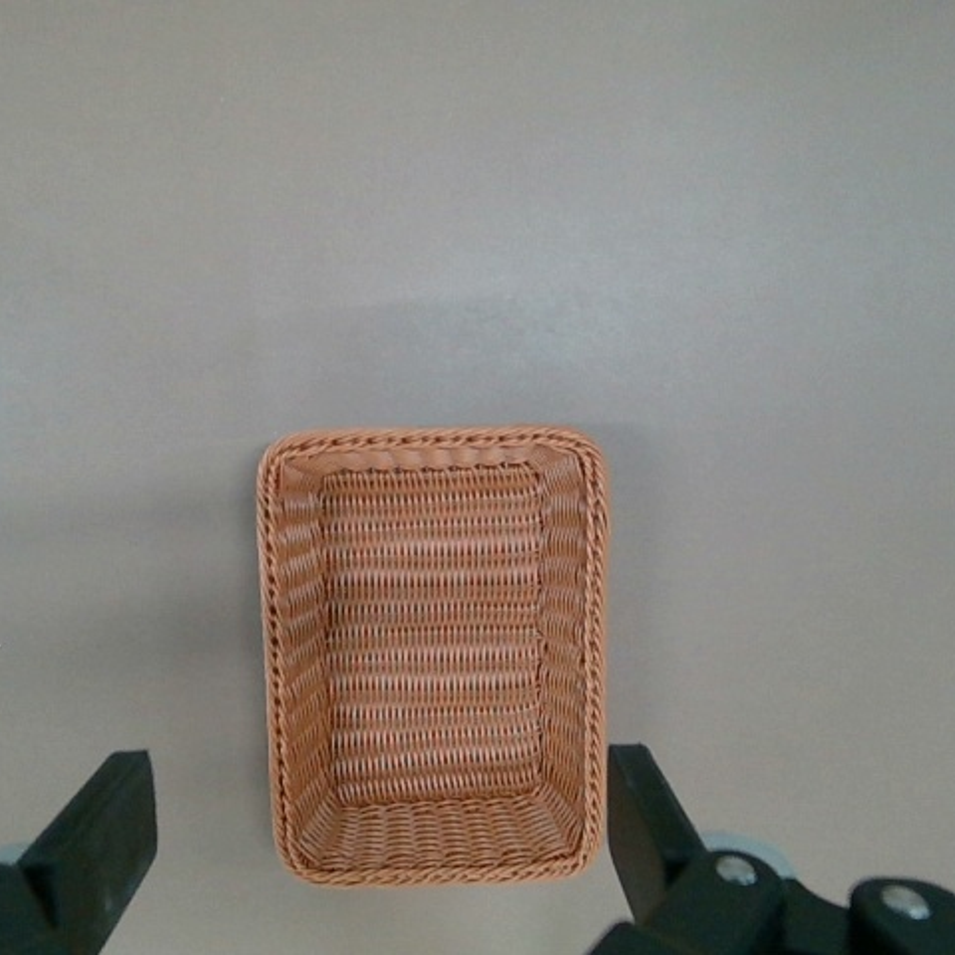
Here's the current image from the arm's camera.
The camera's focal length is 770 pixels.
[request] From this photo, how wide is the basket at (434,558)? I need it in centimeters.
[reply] That'd be about 24.0 cm.
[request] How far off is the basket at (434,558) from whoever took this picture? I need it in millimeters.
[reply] It's about 598 mm away.
